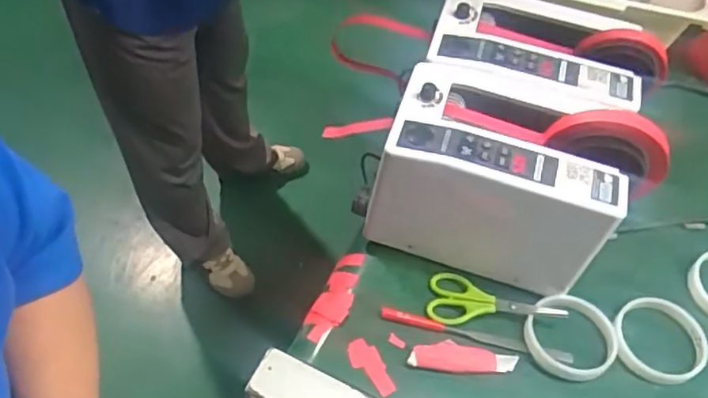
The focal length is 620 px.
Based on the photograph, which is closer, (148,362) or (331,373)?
(331,373)

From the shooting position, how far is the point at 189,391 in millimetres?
1307

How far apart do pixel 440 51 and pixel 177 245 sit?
0.92 m

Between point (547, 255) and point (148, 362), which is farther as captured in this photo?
point (148, 362)

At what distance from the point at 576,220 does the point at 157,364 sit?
1.06 m

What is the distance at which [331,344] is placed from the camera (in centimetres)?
57.7

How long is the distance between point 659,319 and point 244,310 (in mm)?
965

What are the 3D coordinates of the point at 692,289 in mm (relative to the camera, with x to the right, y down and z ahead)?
(347, 94, 645)

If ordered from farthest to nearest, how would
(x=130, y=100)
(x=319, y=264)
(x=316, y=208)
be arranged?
(x=316, y=208) > (x=319, y=264) > (x=130, y=100)

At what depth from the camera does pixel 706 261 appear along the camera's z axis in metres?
0.66

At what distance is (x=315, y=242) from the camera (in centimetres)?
155.0

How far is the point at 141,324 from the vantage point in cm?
137.3

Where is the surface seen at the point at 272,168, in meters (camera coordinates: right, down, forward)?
(-0.215, -0.079, 1.622)

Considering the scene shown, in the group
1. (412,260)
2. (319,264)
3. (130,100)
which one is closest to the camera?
(412,260)

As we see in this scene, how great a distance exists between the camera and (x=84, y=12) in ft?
3.02

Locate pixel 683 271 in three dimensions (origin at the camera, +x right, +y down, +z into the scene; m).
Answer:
(0.343, 0.075, 0.657)

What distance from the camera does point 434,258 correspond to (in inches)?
24.94

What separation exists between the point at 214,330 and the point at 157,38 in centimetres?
69.2

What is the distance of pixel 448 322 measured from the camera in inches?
23.49

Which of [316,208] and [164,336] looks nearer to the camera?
[164,336]

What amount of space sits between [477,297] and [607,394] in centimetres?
14.5

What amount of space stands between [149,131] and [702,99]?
864 millimetres

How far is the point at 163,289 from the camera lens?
1.42 metres
